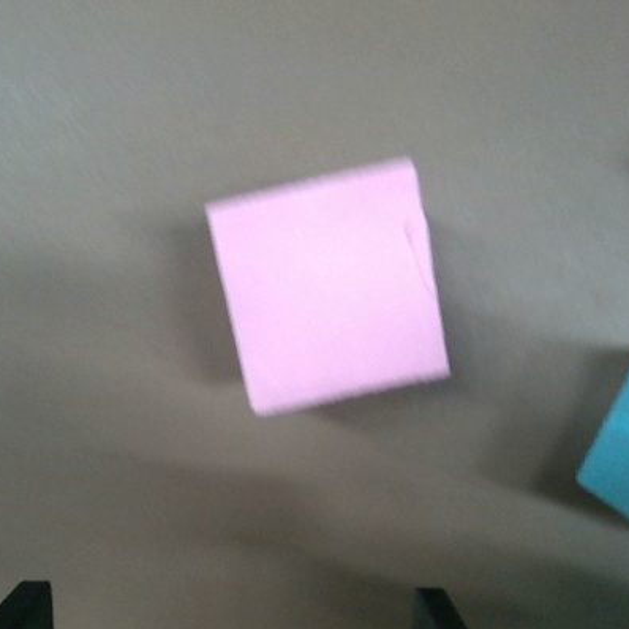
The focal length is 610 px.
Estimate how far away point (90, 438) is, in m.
0.248
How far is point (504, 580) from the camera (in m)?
0.253
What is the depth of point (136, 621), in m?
0.261
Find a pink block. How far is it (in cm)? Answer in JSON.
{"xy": [324, 259], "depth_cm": 17.6}
